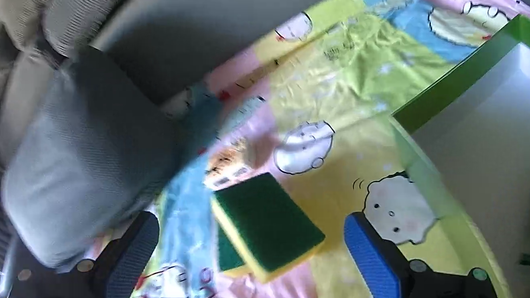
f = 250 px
<question>between the sponge @ (x=273, y=235) and the grey cushion @ (x=96, y=152) which is further from camera</question>
<answer>The grey cushion.</answer>
<question>Is the sponge @ (x=273, y=235) more than 4 centimetres in width? Reply YES or NO.</question>
<answer>YES.</answer>
